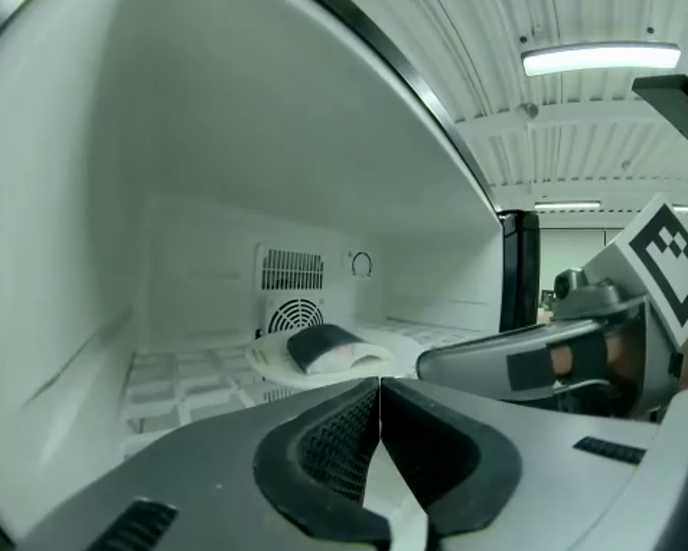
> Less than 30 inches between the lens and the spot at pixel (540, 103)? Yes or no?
No
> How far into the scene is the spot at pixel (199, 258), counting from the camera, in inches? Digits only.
8.3
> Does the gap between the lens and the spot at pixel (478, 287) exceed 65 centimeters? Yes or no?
No
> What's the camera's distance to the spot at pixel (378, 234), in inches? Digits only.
13.5
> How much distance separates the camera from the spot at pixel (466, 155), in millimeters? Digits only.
138
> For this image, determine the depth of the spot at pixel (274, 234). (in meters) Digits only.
0.266
